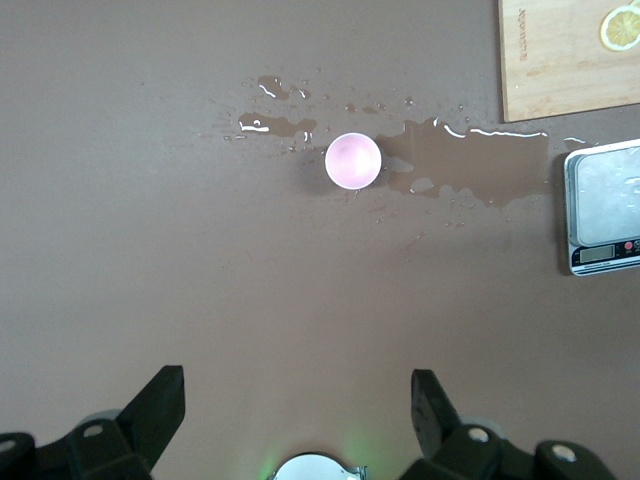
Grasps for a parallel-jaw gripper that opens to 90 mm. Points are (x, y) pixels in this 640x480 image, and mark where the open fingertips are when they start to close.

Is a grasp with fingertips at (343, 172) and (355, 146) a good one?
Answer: No

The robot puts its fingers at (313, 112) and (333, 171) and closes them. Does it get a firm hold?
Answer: No

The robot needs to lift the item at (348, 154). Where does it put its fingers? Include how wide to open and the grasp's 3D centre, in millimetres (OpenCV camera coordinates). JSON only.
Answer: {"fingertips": [[348, 191], [354, 129]], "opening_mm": 90, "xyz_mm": [41, -123, 572]}

